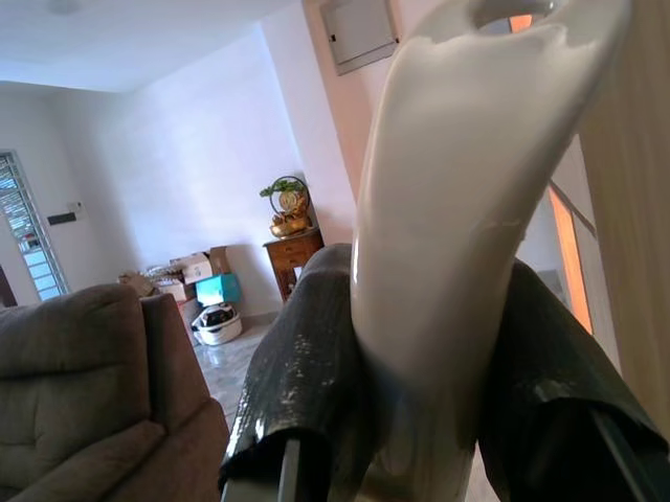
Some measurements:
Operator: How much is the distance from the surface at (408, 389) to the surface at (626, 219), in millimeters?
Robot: approx 880 millimetres
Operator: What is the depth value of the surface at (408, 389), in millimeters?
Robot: 61 millimetres or so.
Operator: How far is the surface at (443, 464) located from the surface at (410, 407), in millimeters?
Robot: It's about 14 millimetres.
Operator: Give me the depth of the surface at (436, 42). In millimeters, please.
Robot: 65 millimetres.
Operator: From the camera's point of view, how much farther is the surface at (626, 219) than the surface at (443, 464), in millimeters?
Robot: My estimate is 701 millimetres.
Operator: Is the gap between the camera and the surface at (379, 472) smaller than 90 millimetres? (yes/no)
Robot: Yes.
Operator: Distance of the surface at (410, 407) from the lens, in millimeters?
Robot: That's 63 millimetres.
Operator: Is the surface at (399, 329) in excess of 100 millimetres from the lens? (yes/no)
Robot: No.
